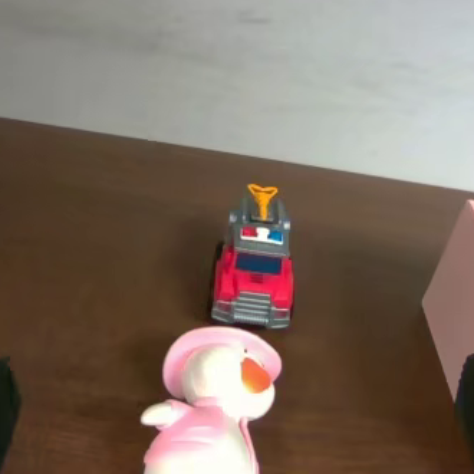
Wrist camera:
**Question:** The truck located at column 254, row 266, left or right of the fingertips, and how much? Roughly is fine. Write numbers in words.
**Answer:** Right one centimetre.

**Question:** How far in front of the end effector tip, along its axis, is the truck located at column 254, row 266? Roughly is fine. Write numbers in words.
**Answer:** Twenty centimetres.

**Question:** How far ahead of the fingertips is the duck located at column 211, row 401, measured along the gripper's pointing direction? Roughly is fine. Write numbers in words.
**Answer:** Ten centimetres.

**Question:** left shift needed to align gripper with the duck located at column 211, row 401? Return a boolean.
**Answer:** True

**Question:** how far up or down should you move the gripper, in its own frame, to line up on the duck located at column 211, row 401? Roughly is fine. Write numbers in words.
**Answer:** Down eleven centimetres.

